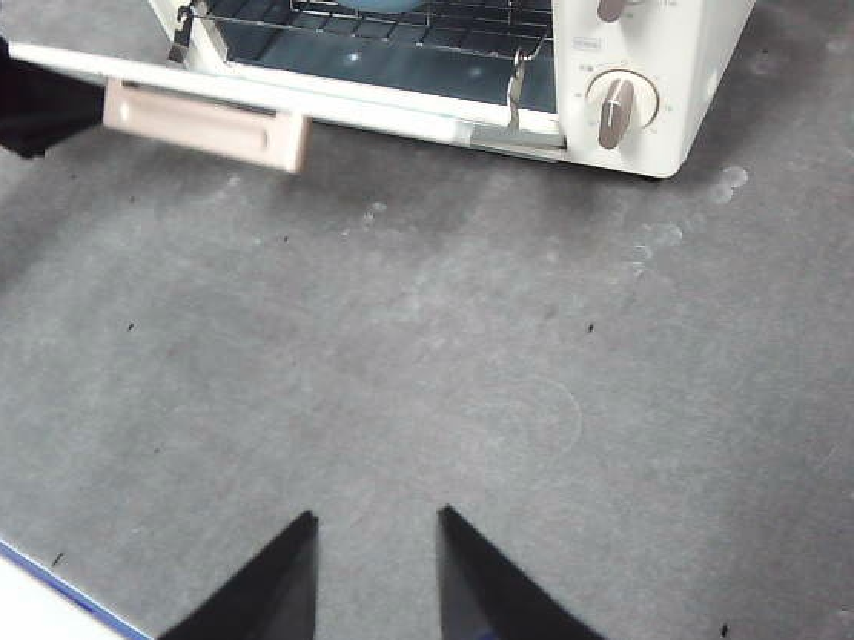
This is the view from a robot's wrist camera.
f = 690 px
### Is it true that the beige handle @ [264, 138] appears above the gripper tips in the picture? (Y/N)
Y

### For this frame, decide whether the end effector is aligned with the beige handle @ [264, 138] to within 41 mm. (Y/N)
N

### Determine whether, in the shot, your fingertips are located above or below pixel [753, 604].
above

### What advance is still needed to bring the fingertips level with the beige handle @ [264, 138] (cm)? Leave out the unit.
30

